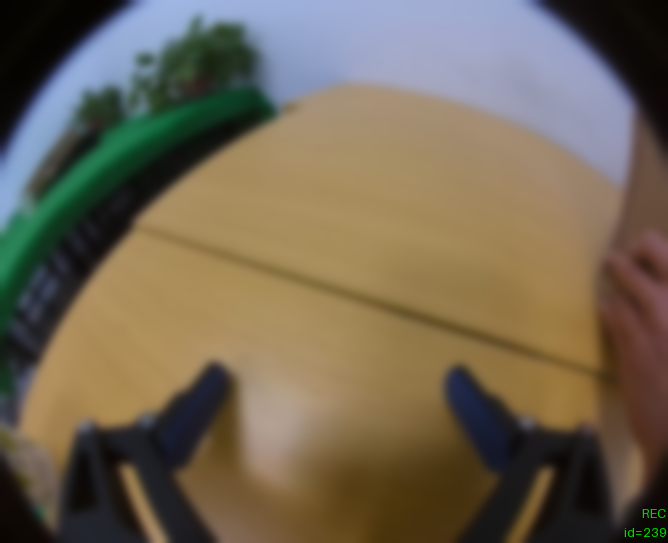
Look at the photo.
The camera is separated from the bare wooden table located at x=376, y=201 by 19.7 cm.
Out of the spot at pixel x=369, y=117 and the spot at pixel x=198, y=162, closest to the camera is the spot at pixel x=369, y=117.
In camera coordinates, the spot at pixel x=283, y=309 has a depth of 13.9 cm.
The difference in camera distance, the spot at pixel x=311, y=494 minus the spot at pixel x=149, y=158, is -40.9 cm.
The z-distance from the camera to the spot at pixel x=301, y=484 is 8.5 cm.
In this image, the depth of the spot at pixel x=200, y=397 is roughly 8.2 cm.
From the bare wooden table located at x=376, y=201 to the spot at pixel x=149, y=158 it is 67.3 cm.
